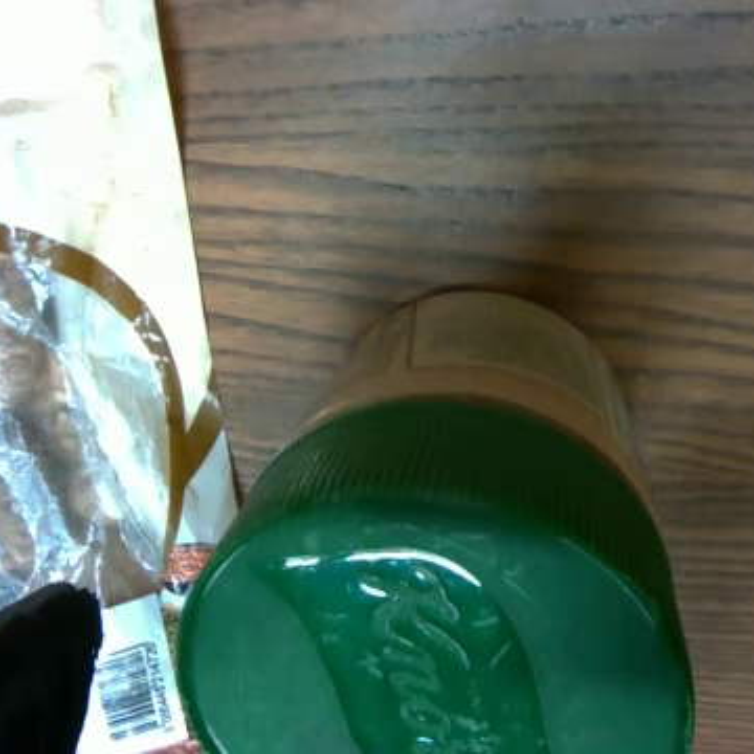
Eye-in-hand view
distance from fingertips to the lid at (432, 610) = 18 millimetres
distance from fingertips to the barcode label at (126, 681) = 116 millimetres
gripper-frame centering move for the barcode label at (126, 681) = 79 millimetres to the left; 69 millimetres down
